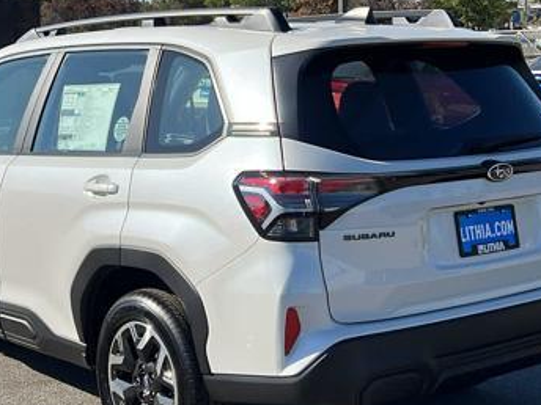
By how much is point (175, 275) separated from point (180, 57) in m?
0.95

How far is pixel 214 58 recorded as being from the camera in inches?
162

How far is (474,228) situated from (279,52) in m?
1.00

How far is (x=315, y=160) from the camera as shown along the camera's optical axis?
3695 millimetres

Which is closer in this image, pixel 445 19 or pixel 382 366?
pixel 382 366

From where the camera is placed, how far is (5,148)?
5111 mm

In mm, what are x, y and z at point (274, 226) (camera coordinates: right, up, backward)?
(14, -85, -3658)

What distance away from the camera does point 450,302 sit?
3.93 m

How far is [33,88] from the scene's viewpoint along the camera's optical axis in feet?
16.6

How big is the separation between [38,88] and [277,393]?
6.90ft

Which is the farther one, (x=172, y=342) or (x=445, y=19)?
(x=445, y=19)

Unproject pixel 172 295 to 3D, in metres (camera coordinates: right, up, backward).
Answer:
(-0.39, -0.37, -4.13)

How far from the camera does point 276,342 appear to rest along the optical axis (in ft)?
12.1

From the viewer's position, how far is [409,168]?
3.82 meters

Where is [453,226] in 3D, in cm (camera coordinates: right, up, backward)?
(69, -9, -394)

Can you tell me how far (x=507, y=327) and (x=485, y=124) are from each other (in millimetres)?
822

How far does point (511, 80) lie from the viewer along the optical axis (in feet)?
14.7

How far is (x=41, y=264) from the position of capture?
472 centimetres

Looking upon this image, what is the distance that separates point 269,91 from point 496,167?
929 millimetres

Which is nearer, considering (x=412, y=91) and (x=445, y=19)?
(x=412, y=91)

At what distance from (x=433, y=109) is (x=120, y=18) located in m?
1.67
